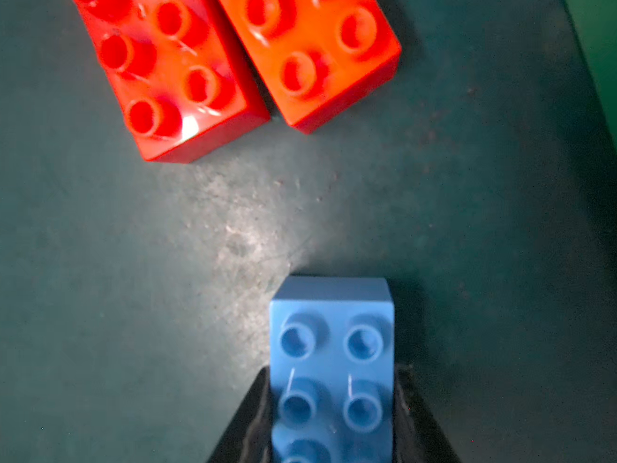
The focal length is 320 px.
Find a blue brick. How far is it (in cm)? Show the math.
Location: (330, 316)
Edge pixels: (270, 384), (392, 384)
Span in the image = 392 − 270 = 122 px
True span ≈ 3.0 cm
Distance from the camera = focal length × true span ÷ span in the image = 320 × 3.0 ÷ 122 = 7.9 cm
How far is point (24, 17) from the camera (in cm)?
10.9
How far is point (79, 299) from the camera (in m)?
0.115
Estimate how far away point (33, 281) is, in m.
0.117
